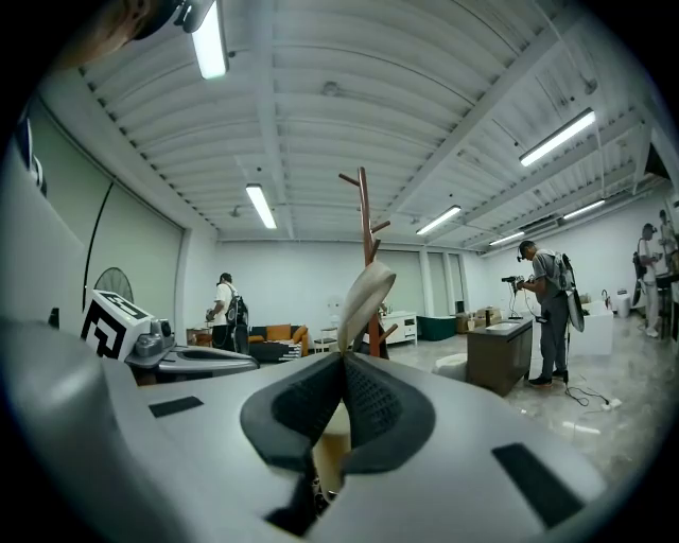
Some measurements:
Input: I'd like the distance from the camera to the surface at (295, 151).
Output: 2035 mm
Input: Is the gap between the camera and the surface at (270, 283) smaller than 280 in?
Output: yep
